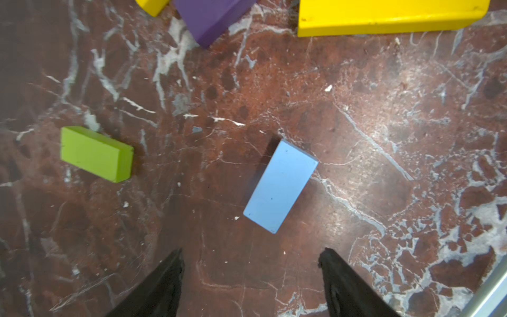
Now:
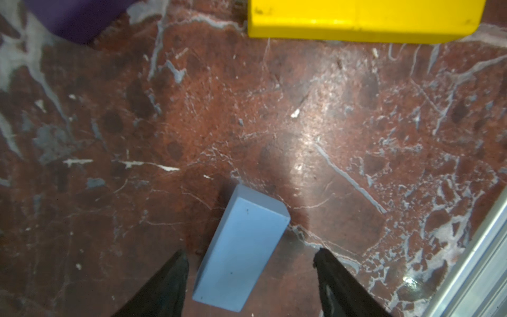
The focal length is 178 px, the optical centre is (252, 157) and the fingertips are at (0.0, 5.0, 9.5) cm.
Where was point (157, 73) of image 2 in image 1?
[240, 63]
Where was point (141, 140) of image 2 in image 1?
[225, 104]
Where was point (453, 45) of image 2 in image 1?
[479, 29]
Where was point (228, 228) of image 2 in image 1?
[271, 167]
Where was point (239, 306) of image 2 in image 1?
[274, 228]
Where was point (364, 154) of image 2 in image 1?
[388, 123]
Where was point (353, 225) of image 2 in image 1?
[377, 188]
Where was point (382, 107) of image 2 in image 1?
[405, 83]
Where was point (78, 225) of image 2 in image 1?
[183, 156]
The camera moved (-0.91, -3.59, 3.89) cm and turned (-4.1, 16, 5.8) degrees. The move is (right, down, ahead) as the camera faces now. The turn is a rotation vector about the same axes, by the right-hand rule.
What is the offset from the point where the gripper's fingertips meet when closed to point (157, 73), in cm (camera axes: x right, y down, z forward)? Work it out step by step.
Same point in image 1: (240, 63)
Lens distortion: small, but non-square pixels can throw off triangulation
Depth by eye ≈ 7.7 cm
Right of the camera ≈ -4.1 cm
Down from the camera ≈ -3.4 cm
From the fingertips = (right, down, depth) - fingertips = (-4.1, -3.4, 7.7) - (0.0, 5.0, 9.5) = (-4.1, -8.4, -1.8) cm
Between the fingers? no
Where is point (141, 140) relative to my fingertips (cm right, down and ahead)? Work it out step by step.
Same point in image 1: (225, 104)
Lens distortion: small, but non-square pixels can throw off triangulation
Depth by eye ≈ 8.4 cm
Right of the camera = (x - centre x) · depth / focal length = (141 - 252) · 8.4 / 178 = -5.2 cm
Down from the camera = (y - centre y) · depth / focal length = (140 - 157) · 8.4 / 178 = -0.8 cm
From the fingertips = (right, down, depth) - fingertips = (-5.2, -0.8, 8.4) - (0.0, 5.0, 9.5) = (-5.2, -5.8, -1.1) cm
Between the fingers? no
